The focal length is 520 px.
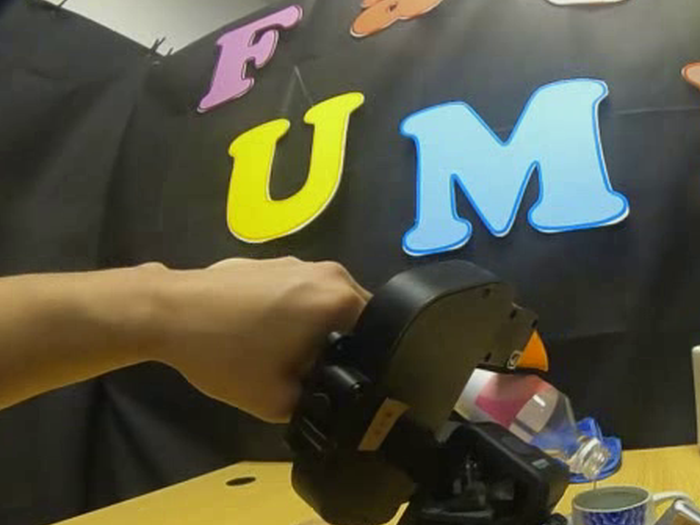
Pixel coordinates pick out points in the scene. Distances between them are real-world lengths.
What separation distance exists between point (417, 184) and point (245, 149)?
0.43m

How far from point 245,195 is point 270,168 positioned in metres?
0.07

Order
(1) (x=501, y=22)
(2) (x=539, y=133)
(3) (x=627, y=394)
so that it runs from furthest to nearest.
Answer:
1. (1) (x=501, y=22)
2. (2) (x=539, y=133)
3. (3) (x=627, y=394)

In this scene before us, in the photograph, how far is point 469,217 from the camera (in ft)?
2.55

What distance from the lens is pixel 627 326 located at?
2.070 ft

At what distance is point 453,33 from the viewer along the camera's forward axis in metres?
0.93

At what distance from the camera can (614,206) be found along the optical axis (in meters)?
0.68

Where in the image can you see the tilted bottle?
(526, 409)

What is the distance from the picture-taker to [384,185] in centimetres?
86.4

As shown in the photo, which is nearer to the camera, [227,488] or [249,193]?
[227,488]

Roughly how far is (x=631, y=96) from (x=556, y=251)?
0.34 m

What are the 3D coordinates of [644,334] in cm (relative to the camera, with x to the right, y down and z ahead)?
(41.7, 10.9, 61.7)

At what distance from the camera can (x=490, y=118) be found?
0.81m

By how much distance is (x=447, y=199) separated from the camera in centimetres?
80.3

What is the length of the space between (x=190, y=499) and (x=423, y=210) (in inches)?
25.79

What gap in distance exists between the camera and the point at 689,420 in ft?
1.83

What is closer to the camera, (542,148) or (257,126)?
(542,148)

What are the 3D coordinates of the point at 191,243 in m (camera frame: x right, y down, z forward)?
(-0.346, -0.063, 1.041)
